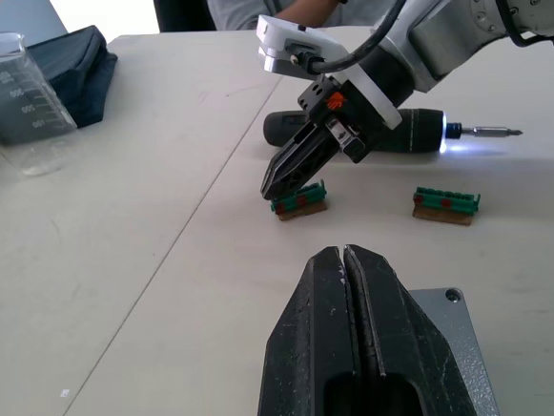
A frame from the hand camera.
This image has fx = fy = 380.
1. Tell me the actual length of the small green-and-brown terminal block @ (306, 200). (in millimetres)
43 millimetres
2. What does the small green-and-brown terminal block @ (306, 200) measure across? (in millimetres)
20 millimetres
